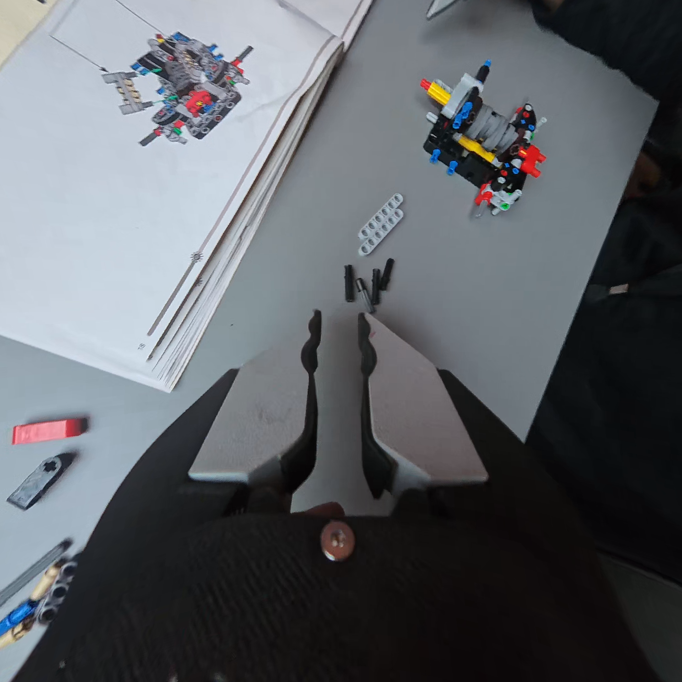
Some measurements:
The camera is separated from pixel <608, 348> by 27.4 centimeters.
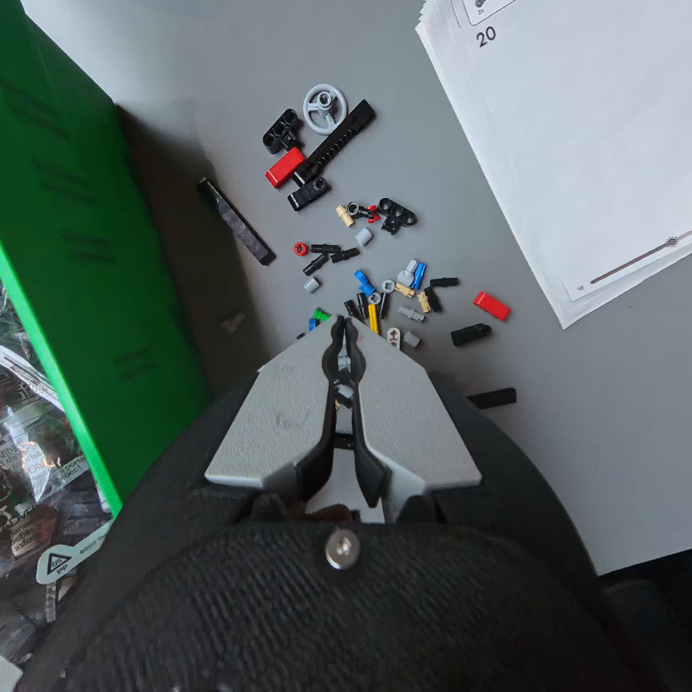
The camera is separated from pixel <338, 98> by 15.6 centimeters.
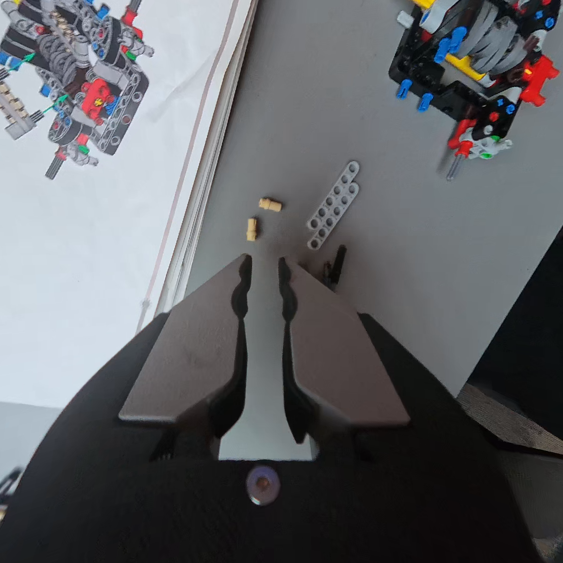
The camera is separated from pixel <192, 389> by 6.9 centimeters.
